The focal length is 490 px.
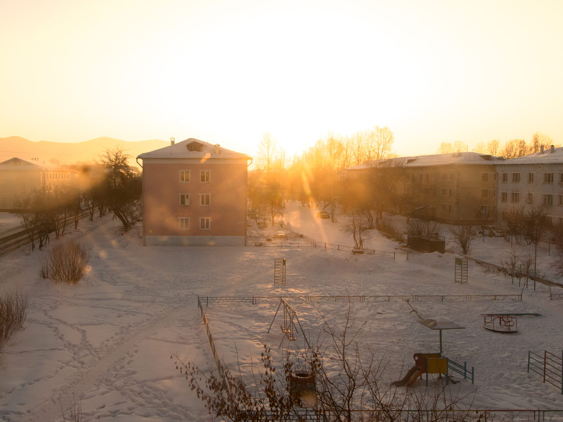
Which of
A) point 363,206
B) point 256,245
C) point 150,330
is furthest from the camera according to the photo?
point 363,206

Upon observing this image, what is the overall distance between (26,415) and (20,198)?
54.3m

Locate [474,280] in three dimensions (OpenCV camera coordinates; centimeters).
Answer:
(1091, 402, 3086)

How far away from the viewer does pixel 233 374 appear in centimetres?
1371

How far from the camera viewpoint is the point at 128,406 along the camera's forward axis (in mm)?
11851

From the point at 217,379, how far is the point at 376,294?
14113 mm

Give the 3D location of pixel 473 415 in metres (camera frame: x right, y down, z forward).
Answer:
(4.50, 4.94, 12.87)

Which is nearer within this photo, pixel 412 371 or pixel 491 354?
pixel 412 371

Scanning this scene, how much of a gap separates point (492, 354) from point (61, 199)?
123ft

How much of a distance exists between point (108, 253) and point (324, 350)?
21.4 metres

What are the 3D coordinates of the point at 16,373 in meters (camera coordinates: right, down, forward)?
(-7.70, 4.75, 13.17)

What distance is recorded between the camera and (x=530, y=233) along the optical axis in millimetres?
43591

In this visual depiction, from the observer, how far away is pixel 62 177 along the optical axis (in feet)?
245

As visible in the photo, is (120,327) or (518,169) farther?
(518,169)

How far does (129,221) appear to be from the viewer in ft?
152

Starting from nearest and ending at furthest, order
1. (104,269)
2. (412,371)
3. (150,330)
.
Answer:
(412,371)
(150,330)
(104,269)

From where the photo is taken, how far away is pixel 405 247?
4183 cm

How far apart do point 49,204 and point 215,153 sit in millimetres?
13906

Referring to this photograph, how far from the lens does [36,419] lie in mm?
10817

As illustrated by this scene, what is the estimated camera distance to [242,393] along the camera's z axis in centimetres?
828

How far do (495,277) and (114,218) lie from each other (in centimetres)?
4162

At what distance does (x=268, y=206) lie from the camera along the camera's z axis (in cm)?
6565
